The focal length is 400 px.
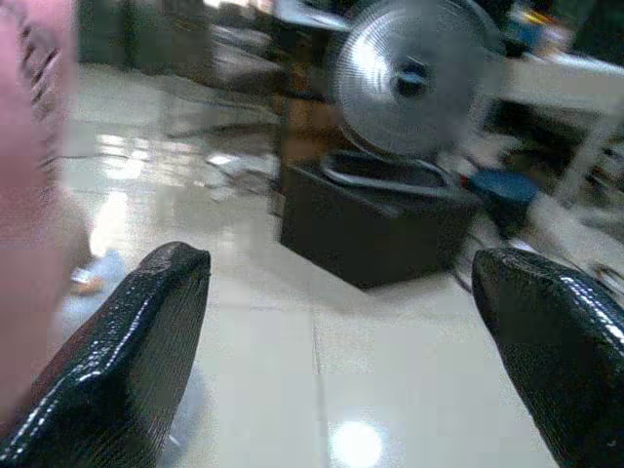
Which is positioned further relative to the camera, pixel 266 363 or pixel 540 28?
pixel 540 28

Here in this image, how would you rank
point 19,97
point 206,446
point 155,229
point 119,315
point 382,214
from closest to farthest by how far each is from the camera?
point 119,315 → point 19,97 → point 206,446 → point 382,214 → point 155,229

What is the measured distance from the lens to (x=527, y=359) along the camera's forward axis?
0.079 metres

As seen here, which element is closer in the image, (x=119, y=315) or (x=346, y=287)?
(x=119, y=315)

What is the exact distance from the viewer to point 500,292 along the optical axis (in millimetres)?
89

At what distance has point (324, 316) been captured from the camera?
42.61 inches

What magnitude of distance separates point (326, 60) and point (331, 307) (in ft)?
2.440

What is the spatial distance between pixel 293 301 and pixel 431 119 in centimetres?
61.4

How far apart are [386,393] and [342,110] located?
0.722 metres

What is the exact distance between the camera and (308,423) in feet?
2.826

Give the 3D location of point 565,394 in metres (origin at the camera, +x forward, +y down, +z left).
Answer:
(0.070, 0.029, -0.044)

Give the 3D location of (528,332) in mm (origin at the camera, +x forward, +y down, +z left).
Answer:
(79, 20, -43)

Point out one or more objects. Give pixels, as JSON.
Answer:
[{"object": "black box", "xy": [375, 229]}, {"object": "white counter", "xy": [557, 78]}]

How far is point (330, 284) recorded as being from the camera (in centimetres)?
118.8

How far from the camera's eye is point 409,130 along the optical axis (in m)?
1.058

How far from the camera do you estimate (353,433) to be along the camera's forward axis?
0.857 meters

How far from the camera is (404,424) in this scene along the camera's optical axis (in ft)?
2.902

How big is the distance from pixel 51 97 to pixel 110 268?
0.547 meters
